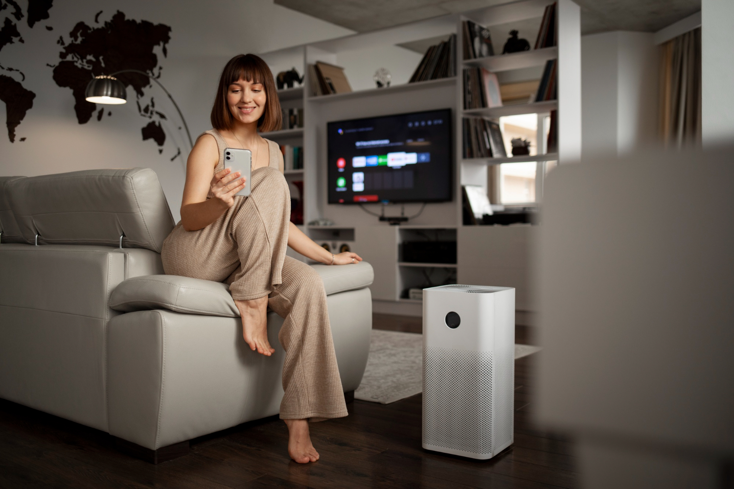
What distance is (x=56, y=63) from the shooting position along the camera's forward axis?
4.21 metres

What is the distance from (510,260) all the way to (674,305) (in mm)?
3771

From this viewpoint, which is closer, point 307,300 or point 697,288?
point 697,288

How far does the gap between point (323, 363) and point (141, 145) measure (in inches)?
151

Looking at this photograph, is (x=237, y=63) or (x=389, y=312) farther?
(x=389, y=312)

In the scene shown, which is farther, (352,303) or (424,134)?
(424,134)

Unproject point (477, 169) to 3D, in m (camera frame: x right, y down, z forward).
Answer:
(0.86, -0.58, 4.45)

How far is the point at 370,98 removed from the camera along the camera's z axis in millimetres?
4926

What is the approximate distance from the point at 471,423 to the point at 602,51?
233 inches

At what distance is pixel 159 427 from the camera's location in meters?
1.48

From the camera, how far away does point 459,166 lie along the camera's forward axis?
13.9 feet

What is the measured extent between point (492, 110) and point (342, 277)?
263 centimetres

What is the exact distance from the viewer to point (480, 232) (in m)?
4.12

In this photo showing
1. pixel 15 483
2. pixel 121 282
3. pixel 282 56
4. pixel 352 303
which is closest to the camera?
pixel 15 483

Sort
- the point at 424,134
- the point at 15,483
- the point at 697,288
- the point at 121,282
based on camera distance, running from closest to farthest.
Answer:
the point at 697,288 < the point at 15,483 < the point at 121,282 < the point at 424,134

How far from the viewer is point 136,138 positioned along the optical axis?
187 inches

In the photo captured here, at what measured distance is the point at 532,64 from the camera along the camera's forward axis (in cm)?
421

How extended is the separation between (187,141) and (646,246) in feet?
17.3

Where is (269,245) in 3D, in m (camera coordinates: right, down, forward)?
(-0.27, 0.00, 1.60)

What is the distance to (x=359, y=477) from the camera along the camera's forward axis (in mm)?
1427

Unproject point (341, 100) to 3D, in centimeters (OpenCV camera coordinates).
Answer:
(-23, -127, 508)

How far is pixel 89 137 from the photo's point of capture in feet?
14.5

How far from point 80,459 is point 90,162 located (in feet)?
11.3
